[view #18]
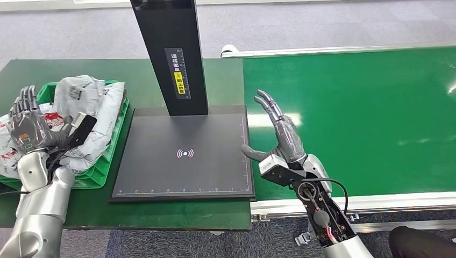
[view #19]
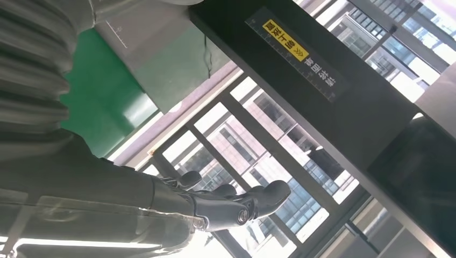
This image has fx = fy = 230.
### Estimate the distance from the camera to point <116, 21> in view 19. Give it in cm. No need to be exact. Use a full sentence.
The camera sees point <116, 21> in view 19 at a depth of 32 cm.

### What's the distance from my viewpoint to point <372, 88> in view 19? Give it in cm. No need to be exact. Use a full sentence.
The picture puts point <372, 88> in view 19 at a depth of 36 cm.

